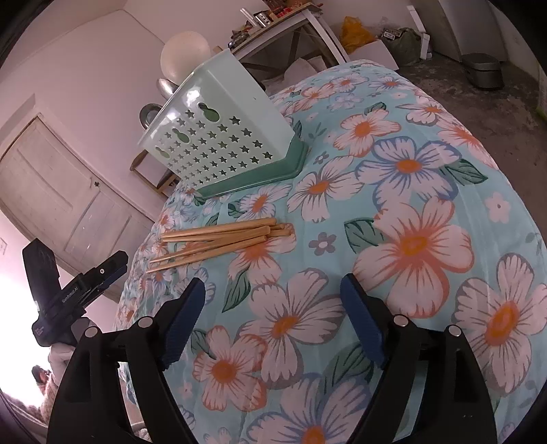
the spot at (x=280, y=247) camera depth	15.5 centimeters
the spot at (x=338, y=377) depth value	7.7 centimeters
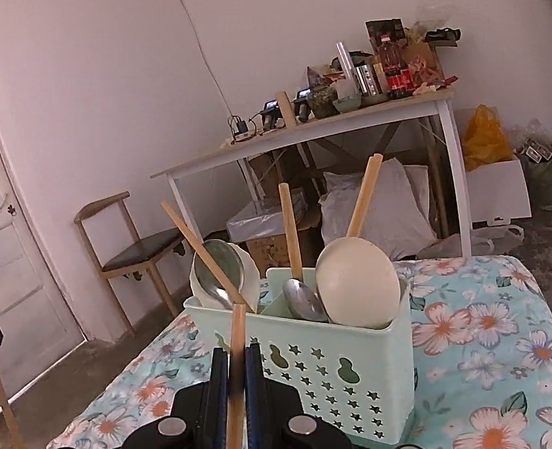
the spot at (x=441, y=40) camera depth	160.3 centimeters
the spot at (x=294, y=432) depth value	7.0 centimeters
